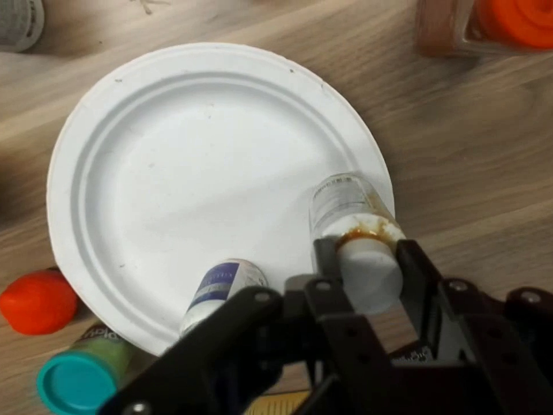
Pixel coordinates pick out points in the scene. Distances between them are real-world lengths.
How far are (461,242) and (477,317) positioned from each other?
19.3cm

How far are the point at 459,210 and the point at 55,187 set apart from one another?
0.839ft

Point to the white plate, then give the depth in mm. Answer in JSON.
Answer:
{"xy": [197, 161], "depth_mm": 272}

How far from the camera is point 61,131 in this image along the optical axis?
25.1 centimetres

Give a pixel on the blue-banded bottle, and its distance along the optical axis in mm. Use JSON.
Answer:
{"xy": [221, 290], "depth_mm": 250}

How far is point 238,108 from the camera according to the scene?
25.9cm

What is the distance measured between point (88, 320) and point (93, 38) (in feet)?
0.646

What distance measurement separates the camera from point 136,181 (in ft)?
0.915

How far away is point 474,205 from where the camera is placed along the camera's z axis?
27.1cm

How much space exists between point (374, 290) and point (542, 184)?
0.579 feet

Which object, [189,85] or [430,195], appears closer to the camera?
[189,85]

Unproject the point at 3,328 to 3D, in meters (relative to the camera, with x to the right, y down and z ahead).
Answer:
(-0.207, 0.092, 0.327)

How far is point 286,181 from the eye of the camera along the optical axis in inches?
10.69

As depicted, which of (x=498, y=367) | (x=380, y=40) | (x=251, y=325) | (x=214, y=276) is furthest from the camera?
(x=214, y=276)

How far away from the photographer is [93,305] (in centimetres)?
28.8

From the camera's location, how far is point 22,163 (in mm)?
285

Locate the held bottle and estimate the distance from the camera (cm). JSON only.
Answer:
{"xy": [343, 198], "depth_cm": 19.9}

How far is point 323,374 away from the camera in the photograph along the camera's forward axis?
0.103 m

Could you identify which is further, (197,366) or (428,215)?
(428,215)

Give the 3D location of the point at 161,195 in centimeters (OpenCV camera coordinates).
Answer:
(-7.6, -0.8, 28.1)
